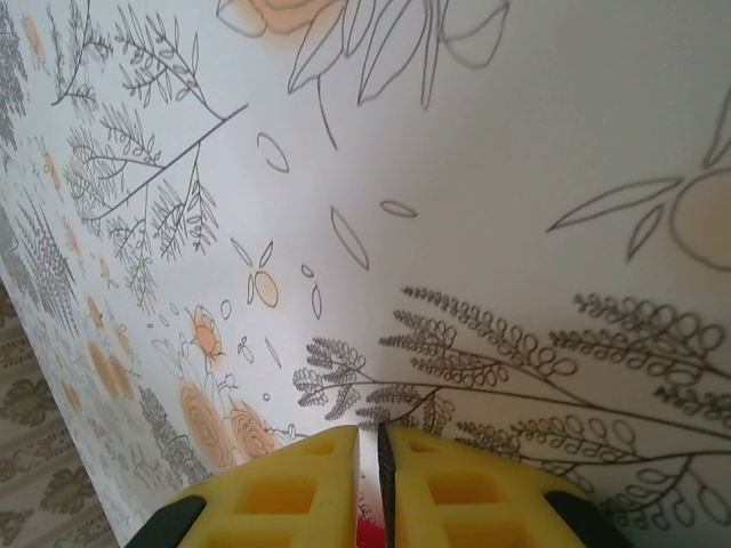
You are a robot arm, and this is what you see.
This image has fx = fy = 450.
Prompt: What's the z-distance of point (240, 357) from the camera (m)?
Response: 0.131 metres

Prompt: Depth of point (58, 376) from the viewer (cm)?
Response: 44.5 centimetres

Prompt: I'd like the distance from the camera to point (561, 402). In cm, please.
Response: 6.3 centimetres

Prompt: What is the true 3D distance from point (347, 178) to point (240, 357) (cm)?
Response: 7.6 centimetres

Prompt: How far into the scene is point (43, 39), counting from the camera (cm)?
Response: 15.8 centimetres

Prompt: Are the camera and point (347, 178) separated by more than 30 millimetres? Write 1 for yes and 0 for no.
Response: 1

